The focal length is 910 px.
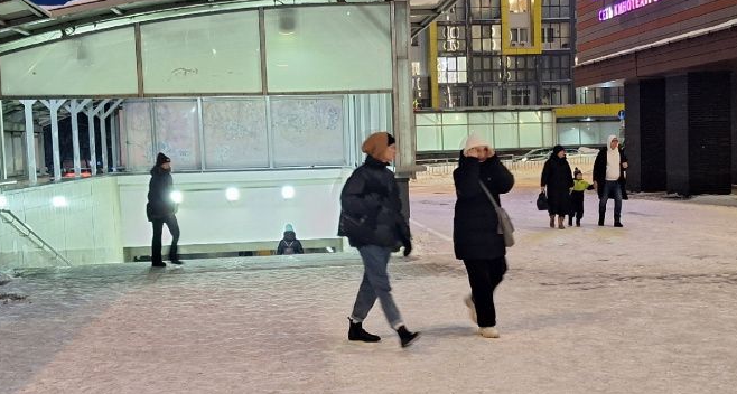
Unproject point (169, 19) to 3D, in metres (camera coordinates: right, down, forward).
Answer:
(-3.06, -2.74, 14.48)

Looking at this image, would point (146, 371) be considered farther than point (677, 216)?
No

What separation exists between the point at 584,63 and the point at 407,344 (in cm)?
2526

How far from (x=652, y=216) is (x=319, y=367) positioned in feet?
49.2

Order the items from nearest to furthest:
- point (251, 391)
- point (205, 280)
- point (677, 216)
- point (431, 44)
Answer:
1. point (251, 391)
2. point (205, 280)
3. point (677, 216)
4. point (431, 44)

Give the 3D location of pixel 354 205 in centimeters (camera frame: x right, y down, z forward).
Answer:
(-11, 7, 738)

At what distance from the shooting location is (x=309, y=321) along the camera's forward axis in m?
8.68

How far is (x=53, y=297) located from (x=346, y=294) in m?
3.50

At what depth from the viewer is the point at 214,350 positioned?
24.7 feet

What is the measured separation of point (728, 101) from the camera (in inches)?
1016

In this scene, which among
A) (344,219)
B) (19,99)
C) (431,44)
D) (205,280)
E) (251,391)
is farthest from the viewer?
(431,44)

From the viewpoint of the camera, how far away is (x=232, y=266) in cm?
1330

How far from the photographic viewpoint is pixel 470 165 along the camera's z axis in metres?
7.72

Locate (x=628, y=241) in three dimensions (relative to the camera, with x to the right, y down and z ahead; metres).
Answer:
(4.38, 0.74, 15.09)

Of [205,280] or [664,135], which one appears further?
[664,135]

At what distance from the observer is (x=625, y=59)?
1104 inches

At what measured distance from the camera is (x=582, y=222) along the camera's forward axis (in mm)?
19169

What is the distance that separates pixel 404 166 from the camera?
13.3 meters

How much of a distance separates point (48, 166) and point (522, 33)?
141ft

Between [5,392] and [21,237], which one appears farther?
[21,237]

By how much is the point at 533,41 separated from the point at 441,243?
66.2 metres

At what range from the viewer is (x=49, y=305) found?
33.9ft

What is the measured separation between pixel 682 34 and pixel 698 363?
19.4 metres
